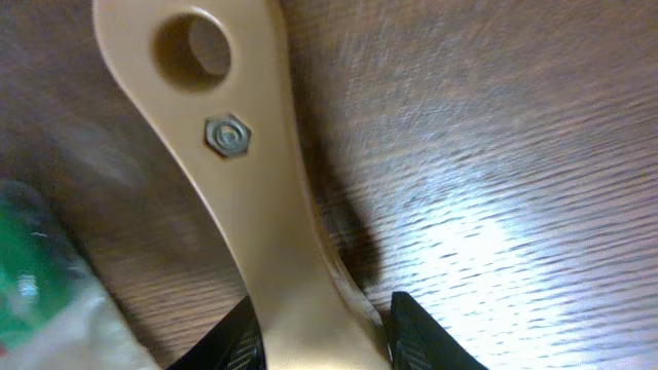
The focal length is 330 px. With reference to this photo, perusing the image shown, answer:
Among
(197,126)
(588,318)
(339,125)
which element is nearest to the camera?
(197,126)

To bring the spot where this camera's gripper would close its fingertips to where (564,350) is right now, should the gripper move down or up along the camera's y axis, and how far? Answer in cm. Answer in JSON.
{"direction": "down", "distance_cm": 2.5}

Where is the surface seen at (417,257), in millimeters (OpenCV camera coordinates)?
(28, 22, 101)

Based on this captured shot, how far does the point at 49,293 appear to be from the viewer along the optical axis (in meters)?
0.085

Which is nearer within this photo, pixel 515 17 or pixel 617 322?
pixel 515 17

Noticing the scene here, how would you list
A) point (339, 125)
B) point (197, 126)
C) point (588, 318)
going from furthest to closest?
point (588, 318) → point (339, 125) → point (197, 126)

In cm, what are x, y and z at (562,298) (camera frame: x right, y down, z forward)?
(7.8, 3.8, 10.9)

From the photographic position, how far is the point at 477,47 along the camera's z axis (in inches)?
3.11

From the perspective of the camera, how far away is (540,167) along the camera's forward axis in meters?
0.091

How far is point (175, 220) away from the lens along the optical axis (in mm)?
94

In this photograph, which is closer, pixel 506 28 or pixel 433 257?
pixel 506 28

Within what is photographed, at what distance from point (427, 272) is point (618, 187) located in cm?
5.9

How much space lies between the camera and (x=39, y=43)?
76 millimetres

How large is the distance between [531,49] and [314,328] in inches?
3.32

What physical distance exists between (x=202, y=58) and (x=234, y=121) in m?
0.024

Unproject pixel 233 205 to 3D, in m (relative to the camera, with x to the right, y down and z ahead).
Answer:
(-0.019, 0.004, 0.069)

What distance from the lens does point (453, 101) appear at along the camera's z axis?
0.084 meters

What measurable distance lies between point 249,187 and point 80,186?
0.055m

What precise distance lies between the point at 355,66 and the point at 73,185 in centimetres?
8.1

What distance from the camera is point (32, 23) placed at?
7.4 centimetres

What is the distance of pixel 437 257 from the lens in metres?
0.102

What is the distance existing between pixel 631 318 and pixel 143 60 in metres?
0.163

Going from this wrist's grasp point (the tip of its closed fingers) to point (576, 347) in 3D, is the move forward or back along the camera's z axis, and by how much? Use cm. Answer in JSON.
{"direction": "forward", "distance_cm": 2.3}

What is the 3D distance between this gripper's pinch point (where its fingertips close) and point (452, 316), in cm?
4.6

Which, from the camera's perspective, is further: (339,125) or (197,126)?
(339,125)

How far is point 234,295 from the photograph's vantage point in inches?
4.13

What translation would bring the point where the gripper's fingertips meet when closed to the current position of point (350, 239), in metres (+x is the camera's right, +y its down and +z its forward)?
(0.007, -0.018, 0.004)
